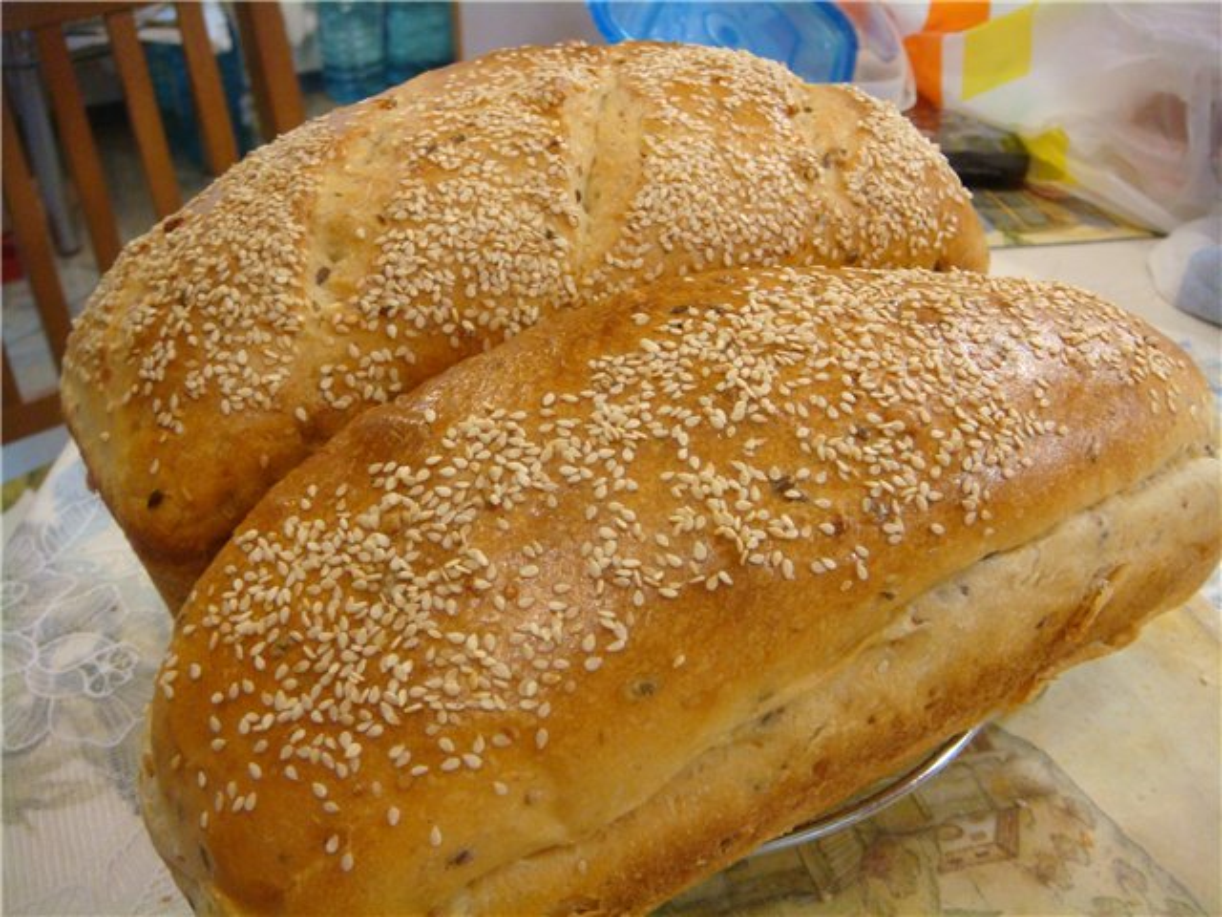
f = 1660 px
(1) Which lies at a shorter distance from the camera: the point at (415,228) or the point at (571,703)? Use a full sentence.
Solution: Out of the point at (415,228) and the point at (571,703), closest to the camera is the point at (571,703).
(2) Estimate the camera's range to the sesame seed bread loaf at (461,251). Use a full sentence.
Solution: The z-distance from the camera to the sesame seed bread loaf at (461,251) is 0.466m.
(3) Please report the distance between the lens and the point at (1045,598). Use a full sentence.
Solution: The range from the camera to the point at (1045,598) is 0.448m.
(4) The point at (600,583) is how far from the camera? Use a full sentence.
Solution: The depth at the point at (600,583) is 0.402m.
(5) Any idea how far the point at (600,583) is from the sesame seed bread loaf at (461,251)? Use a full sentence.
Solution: The point at (600,583) and the sesame seed bread loaf at (461,251) are 0.115m apart.
